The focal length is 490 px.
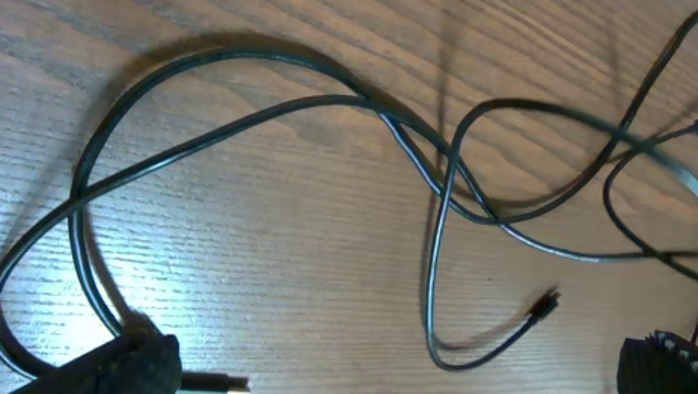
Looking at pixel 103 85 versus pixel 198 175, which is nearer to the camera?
pixel 103 85

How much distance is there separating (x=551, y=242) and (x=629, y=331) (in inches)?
6.81

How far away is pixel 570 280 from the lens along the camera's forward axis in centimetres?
35.4

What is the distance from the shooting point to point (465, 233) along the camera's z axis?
0.953 feet

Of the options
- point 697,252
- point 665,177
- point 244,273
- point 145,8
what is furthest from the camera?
point 697,252

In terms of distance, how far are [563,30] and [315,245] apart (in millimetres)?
183

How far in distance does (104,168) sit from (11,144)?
1.17 inches

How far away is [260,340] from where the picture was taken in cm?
25.8

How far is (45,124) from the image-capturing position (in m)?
0.186

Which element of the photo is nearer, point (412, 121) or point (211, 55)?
point (211, 55)

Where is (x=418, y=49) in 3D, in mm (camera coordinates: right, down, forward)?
(34, -72, 233)

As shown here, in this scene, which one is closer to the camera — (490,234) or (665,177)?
(490,234)

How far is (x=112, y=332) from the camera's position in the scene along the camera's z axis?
0.734ft

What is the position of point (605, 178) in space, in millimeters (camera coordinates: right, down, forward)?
(181, -13, 327)

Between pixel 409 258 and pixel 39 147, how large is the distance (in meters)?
0.180

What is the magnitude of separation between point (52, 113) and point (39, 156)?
0.054 ft

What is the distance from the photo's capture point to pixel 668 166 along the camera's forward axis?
35.5 centimetres

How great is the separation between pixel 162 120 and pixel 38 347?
0.107 meters

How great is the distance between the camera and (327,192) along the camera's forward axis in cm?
24.3

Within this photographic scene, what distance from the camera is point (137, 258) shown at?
0.218 meters

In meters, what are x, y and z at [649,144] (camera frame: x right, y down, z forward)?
(0.220, -0.039, 0.335)

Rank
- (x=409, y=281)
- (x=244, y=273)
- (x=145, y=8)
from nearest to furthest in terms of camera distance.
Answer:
(x=145, y=8) → (x=244, y=273) → (x=409, y=281)

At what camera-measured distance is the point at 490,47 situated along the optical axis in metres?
0.250
